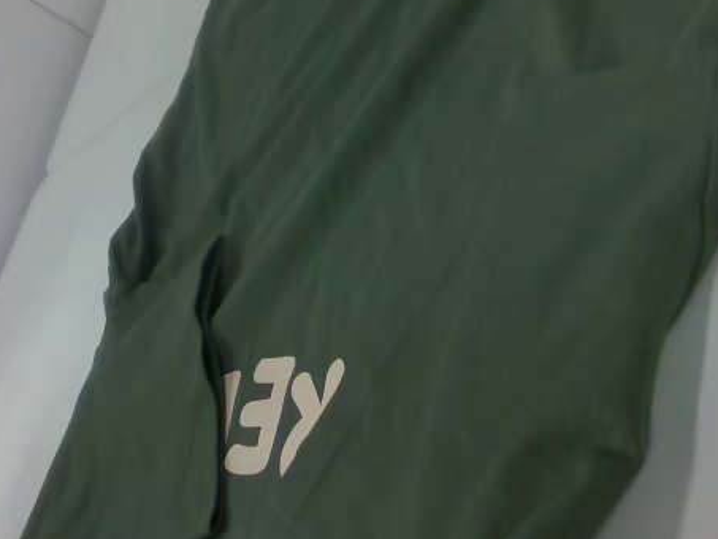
As for the point at (712, 425) and the point at (138, 455), the farther away is the point at (138, 455).
Looking through the camera, the point at (630, 324) is about two hundred seventy-one millimetres away.
The direct distance between the point at (140, 376) and the point at (630, 324) works out to three hundred eleven millimetres.
Straight-line distance, the point at (32, 81) to the point at (138, 455): six hundred eighty-one millimetres.
Out of the point at (34, 477) and the point at (357, 412), closest to the camera is the point at (357, 412).
Seen from the camera, the point at (32, 81) lies at a depth of one thousand forty-three millimetres.
Measured in 3D, the distance from the point at (34, 477) to the point at (357, 412) is three hundred fifty-five millimetres.
The camera depth at the point at (140, 376) is five hundred eleven millimetres.
